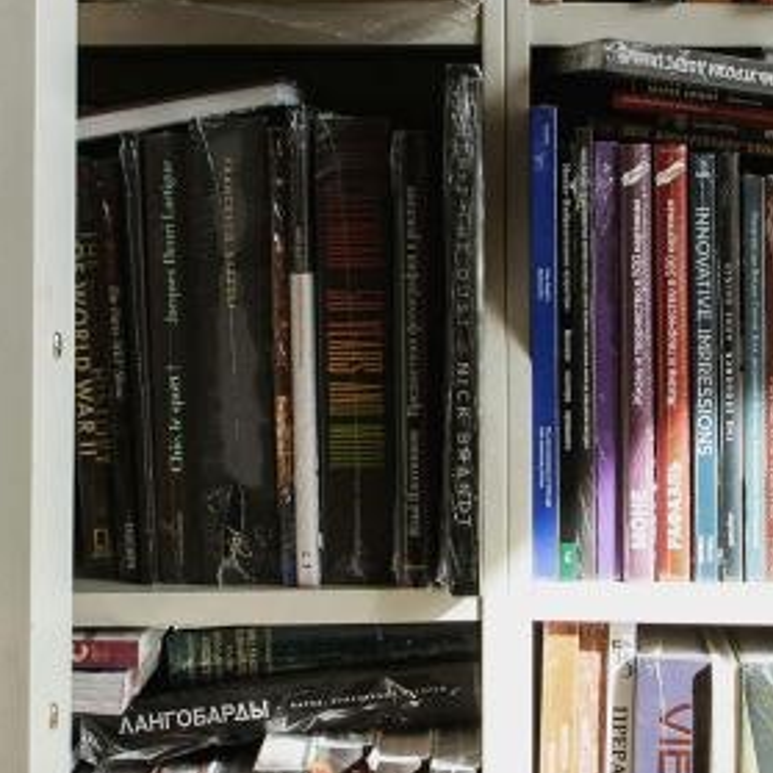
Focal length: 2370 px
Width-wise, the black book spine at (x=464, y=322) comes in at 2cm.
A gripper closing on the book with red spine at (x=671, y=364) needs an opening of about 2cm.
When sizing up the book with red spine at (x=671, y=364) and the black book spine at (x=464, y=322), the larger one is the black book spine.
The distance of the black book spine at (x=464, y=322) from the book with blue spine at (x=547, y=350) is about 7cm.
